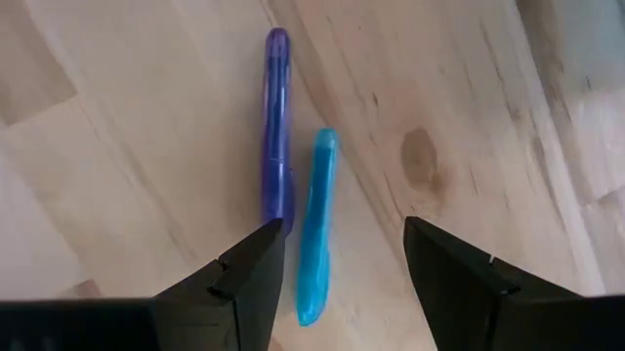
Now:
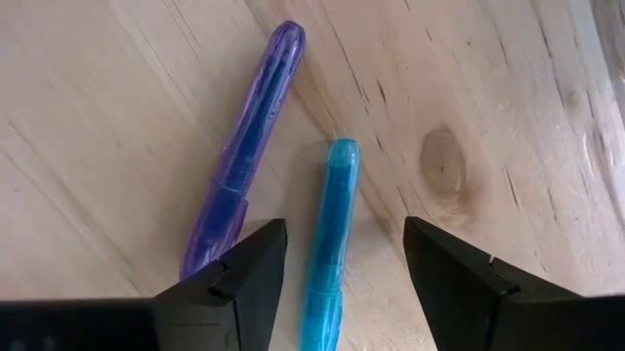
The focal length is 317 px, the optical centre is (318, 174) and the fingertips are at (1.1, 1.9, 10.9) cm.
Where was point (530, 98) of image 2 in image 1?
[487, 113]
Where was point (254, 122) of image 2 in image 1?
[275, 108]
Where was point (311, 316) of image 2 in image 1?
[305, 269]
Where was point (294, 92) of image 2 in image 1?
[307, 90]
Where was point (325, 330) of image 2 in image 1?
[318, 280]
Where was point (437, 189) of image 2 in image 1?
[414, 178]
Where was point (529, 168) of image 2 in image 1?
[487, 165]
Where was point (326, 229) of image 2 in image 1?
[315, 197]
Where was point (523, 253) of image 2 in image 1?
[482, 234]
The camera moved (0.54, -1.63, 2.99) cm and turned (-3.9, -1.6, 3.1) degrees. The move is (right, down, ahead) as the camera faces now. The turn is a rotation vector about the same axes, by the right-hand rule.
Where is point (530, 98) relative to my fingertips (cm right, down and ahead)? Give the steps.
In image 1: (487, 113)
Lens distortion: small
Corrected for the turn = (487, 113) rotated by (3.9, 1.6, -3.1) degrees = (497, 79)
Shift in x = 497 - 530 = -33 px
Pixels from centre = 497 - 318 = 179 px
Depth = (focal length * move right - pixels from centre * move ahead) / shift = (317 * 0.54 - 179 * 2.99) / (-33) = (171.18 - 535.21) / (-33) = -364.03 / (-33) = 11.0 cm
Right of the camera: about 7.5 cm
Down from the camera: about -2.7 cm
Offset = (right, down, depth) - fingertips = (7.5, -2.7, 11.0) - (1.1, 1.9, 10.9) = (6.4, -4.6, 0.1) cm
Between the fingers? no
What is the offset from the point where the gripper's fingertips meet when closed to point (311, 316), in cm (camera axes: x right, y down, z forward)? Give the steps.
In image 1: (305, 269)
Lens distortion: small
Corrected for the turn = (305, 269) rotated by (3.9, 1.6, -3.1) degrees = (318, 246)
Shift in y = 246 - 316 = -70 px
Pixels from centre = 246 - 174 = 72 px
Depth = (focal length * move down - pixels from centre * move ahead) / shift = (317 * (-1.63) - 72 * 2.99) / (-70) = (-516.71 - 215.28) / (-70) = -731.99 / (-70) = 10.5 cm
Right of the camera = (x - centre x) * depth / focal length = (311 - 318) * 10.5 / 317 = -0.2 cm
Down from the camera = (y - centre y) * depth / focal length = (316 - 174) * 10.5 / 317 = 4.7 cm
Offset = (right, down, depth) - fingertips = (-0.2, 4.7, 10.5) - (1.1, 1.9, 10.9) = (-1.3, 2.8, -0.4) cm
Between the fingers? no
